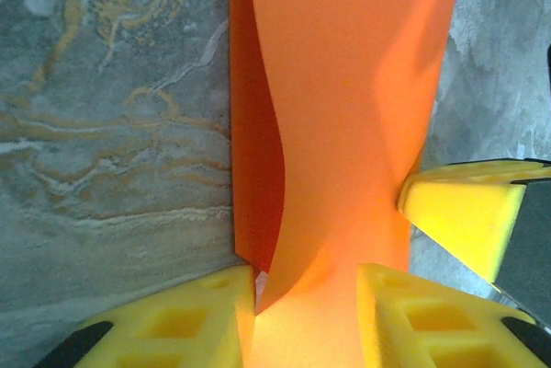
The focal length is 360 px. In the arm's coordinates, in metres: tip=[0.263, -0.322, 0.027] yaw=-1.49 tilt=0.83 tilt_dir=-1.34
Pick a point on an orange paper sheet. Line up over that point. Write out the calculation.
Orange paper sheet: at (354, 2)
Going straight down, the gripper lands at: (276, 266)
Error right in the image ~ 0.030 m
Error up in the image ~ 0.069 m
Image right, in the arm's axes = (cos(yaw), sin(yaw)) = (cos(-1.49), sin(-1.49)) = (0.081, -0.997)
Image up, in the arm's axes = (-sin(yaw), cos(yaw)) = (0.997, 0.081)
Move = error right * image right + error up * image up = 0.030 * (0.081, -0.997) + 0.069 * (0.997, 0.081) = (0.071, -0.024) m
New position = tip + move = (0.263, -0.322) + (0.071, -0.024) = (0.334, -0.346) m
Length of the move = sqrt(0.071**2 + (-0.024)**2) = 0.075 m
Already lined up (within 0.02 m)? 0.075 >= 0.02, so no
